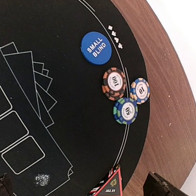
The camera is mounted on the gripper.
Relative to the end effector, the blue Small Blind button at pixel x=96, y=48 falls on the right.
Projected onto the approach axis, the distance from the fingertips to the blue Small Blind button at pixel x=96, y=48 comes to 6 in.
